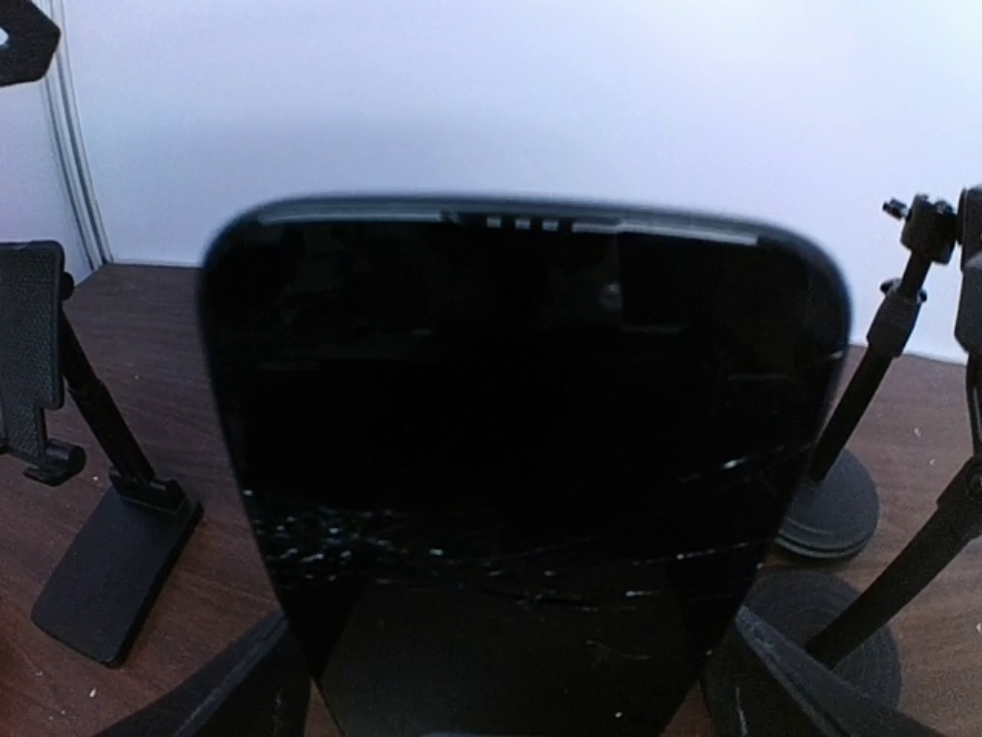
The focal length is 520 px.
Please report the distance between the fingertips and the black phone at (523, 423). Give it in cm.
6 centimetres.
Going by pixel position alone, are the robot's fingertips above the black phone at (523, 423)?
No.
